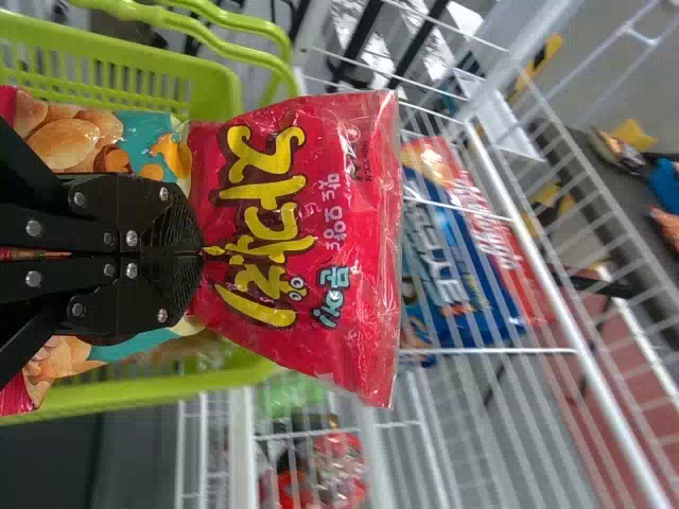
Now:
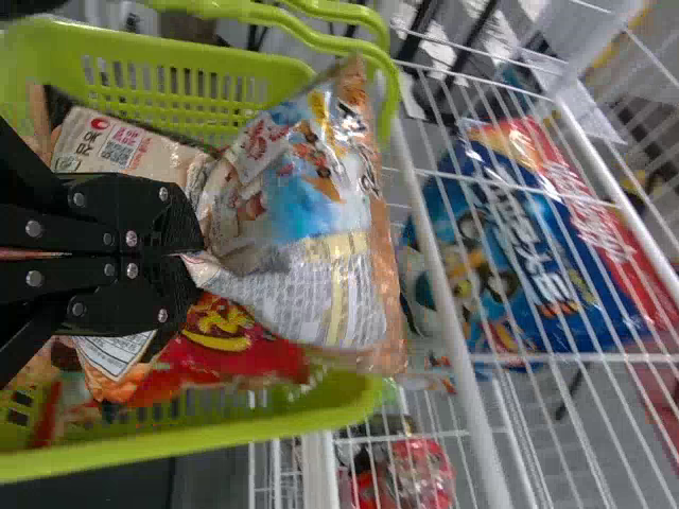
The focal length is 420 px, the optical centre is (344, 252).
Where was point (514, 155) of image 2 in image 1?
[422, 171]
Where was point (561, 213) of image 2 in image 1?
[461, 225]
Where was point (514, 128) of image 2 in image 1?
[425, 147]
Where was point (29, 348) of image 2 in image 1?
on the gripper
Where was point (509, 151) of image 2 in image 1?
[419, 167]
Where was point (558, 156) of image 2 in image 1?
[464, 174]
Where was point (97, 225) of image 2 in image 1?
on the gripper
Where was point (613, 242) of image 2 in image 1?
[504, 251]
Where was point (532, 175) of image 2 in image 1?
[438, 190]
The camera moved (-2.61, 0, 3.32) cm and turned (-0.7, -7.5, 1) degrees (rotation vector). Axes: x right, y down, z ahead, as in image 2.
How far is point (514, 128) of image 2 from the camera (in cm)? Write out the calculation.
Same point in image 1: (425, 147)
Lens distortion: small
Corrected for the turn = (425, 147) rotated by (0.7, 7.5, -1) degrees = (482, 136)
Shift in x = 482 − 514 = -32 px
Pixels from centre = 482 − 344 = 138 px
Depth = (focal length × move right − pixels from centre × move ahead) ÷ shift = (420 × (-2.61) − 138 × 3.32) ÷ (-32) = (-1096.2 − 458.16) ÷ (-32) = -1554.36 ÷ (-32) = 48.6 cm
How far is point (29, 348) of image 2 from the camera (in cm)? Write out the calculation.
Same point in image 1: it moves with the camera, so can't triangulate
Depth by eye ≈ 10.2 cm
